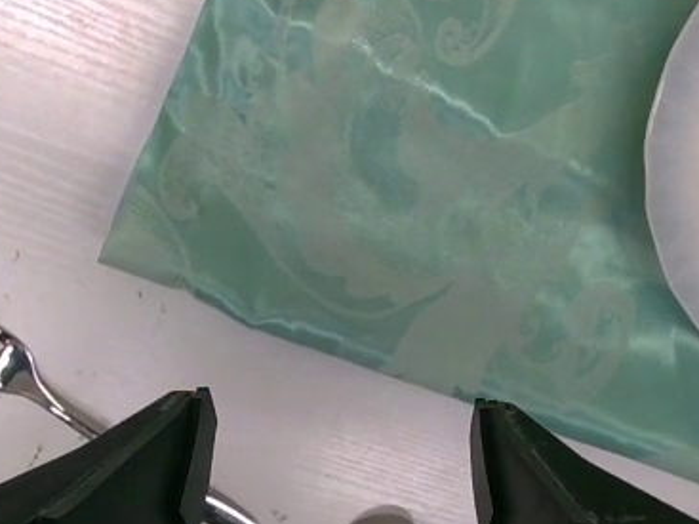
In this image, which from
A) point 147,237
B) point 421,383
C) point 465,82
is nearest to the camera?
point 147,237

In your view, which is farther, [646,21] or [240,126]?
[646,21]

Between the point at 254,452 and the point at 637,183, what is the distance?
22.2cm

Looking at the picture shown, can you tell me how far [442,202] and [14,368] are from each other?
20.0cm

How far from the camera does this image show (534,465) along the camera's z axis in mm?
102

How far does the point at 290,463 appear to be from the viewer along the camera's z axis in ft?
1.18

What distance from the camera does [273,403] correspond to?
13.81 inches

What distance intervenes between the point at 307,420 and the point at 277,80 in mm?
156

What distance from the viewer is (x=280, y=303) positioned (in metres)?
0.33

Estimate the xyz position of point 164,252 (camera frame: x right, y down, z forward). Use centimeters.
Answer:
(-7.5, -0.3, 31.0)

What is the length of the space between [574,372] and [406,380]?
8.7 cm

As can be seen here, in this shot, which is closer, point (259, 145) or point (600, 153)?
point (259, 145)

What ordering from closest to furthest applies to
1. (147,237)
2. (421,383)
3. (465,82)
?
(147,237) < (465,82) < (421,383)

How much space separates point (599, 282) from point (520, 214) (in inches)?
2.16

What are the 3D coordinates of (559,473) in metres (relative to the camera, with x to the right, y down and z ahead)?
(0.029, 0.029, 0.100)

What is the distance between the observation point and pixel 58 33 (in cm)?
29.6

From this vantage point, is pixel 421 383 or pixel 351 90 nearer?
pixel 351 90

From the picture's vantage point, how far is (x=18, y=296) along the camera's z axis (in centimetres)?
31.5

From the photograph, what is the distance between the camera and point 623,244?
0.36 m

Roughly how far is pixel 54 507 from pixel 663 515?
0.07m

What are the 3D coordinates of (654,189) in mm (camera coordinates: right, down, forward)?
(131, -31, 322)

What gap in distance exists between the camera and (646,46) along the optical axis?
338 mm

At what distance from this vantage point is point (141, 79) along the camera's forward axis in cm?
30.5
